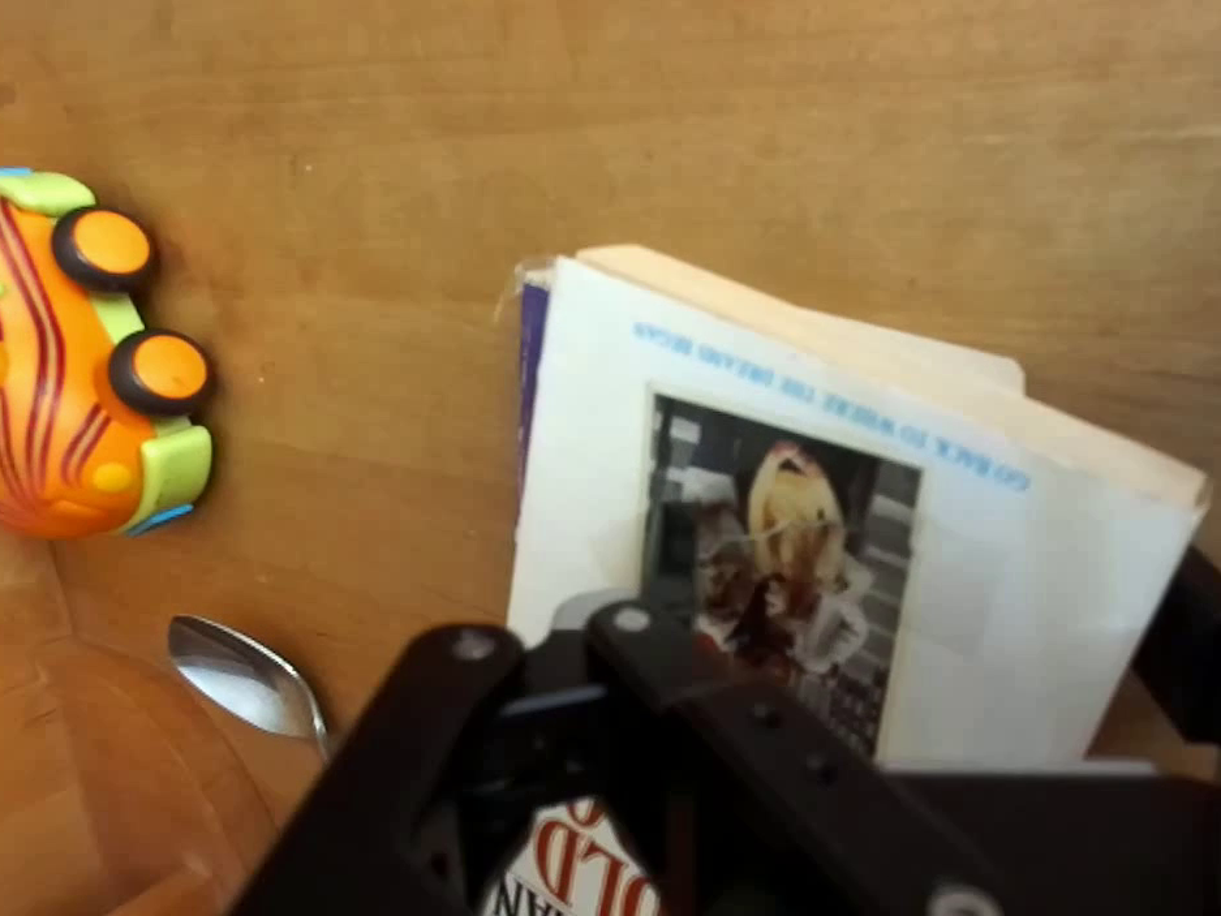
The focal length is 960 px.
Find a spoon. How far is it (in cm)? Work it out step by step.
Pixel: (244, 675)
Endpoints: (168, 632), (325, 725)
Span in the image = sqrt((325 - 168)**2 + (725 - 632)**2) = 182 px
Actual span ~ 6.7 cm
Depth = focal length * actual span / span in the image = 960 * 6.7 / 182 = 35.3 cm
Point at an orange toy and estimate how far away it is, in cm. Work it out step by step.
Pixel: (42, 369)
Endpoints: (31, 170), (67, 537)
Span in the image = sqrt((67 - 31)**2 + (537 - 170)**2) = 369 px
Actual span ~ 11.9 cm
Depth = focal length * actual span / span in the image = 960 * 11.9 / 369 = 31.0 cm
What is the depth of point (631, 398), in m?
0.146
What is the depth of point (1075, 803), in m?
0.092
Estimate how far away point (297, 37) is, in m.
0.255
